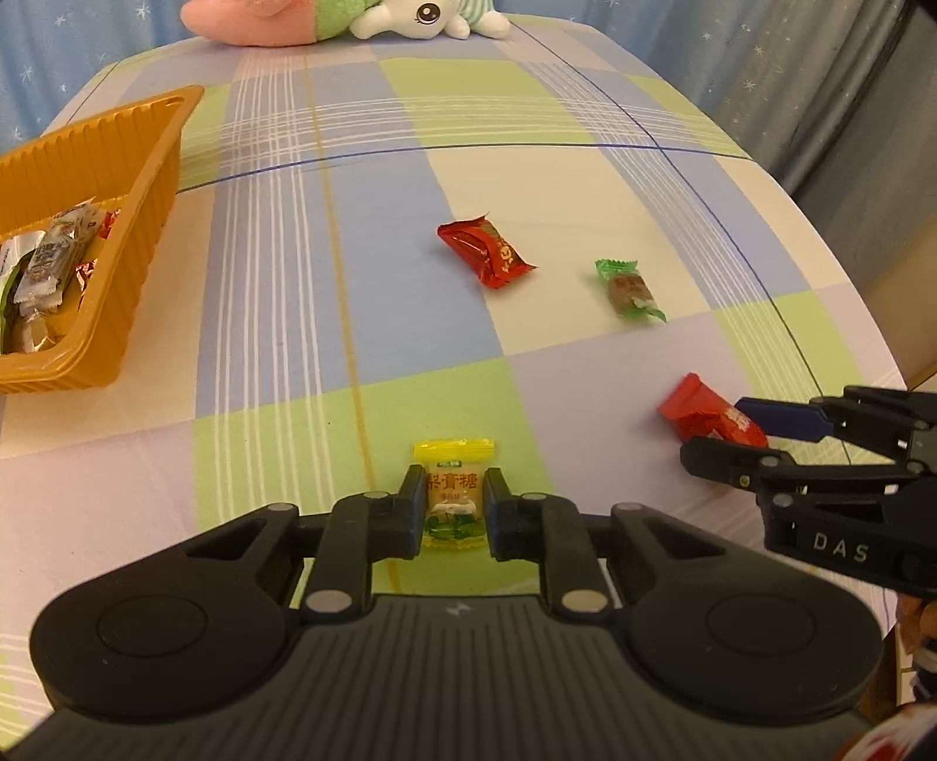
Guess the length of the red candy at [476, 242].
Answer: 4.4 cm
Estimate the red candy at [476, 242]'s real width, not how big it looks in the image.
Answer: 2.3 cm
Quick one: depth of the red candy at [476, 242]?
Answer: 21.9 cm
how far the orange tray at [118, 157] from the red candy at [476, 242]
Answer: 26.3 cm
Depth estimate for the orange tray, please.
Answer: 21.0 cm
